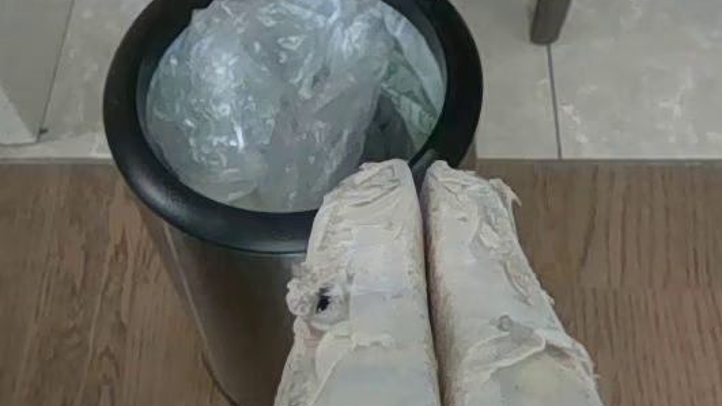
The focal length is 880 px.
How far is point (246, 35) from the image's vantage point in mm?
503

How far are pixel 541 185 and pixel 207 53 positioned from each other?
1.407ft

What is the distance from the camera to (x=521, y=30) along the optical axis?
0.934 meters

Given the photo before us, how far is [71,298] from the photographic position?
0.787m

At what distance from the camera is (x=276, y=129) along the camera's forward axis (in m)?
0.477

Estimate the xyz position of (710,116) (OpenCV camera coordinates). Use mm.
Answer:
(339, -84, 870)

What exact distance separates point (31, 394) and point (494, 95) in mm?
520

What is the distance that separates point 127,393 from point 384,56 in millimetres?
394

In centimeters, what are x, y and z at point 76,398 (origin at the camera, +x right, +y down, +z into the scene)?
(-24.5, 16.8, 73.8)

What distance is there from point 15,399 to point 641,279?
1.818ft

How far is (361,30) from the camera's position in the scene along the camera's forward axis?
0.530 m

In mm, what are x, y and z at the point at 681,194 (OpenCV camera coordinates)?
(296, -7, 825)

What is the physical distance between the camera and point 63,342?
76.4 cm

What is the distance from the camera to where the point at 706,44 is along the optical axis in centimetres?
91.8

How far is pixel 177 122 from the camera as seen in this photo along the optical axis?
0.490m

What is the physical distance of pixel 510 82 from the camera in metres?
0.900
